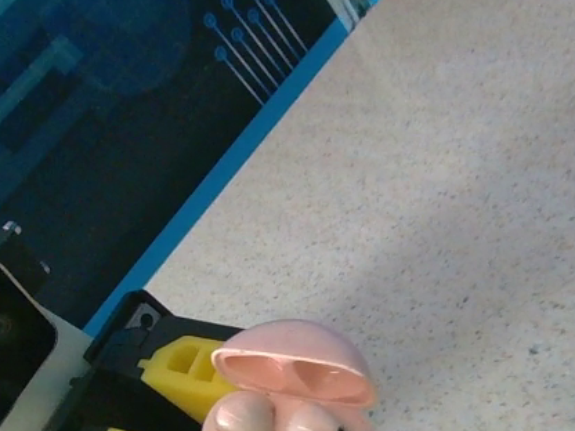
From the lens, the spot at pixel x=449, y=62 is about 0.586 meters away.
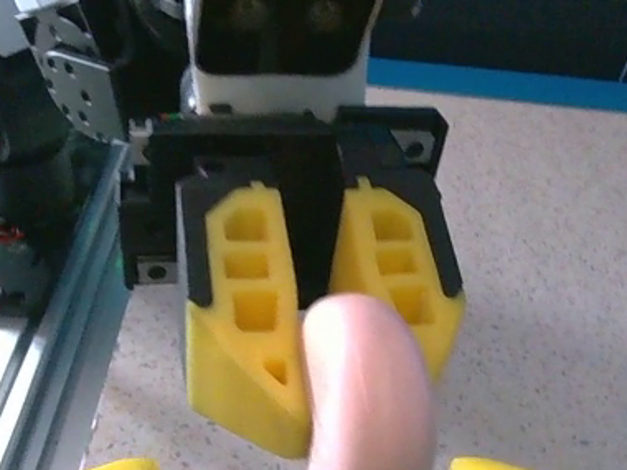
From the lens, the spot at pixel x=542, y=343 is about 0.451 meters away.
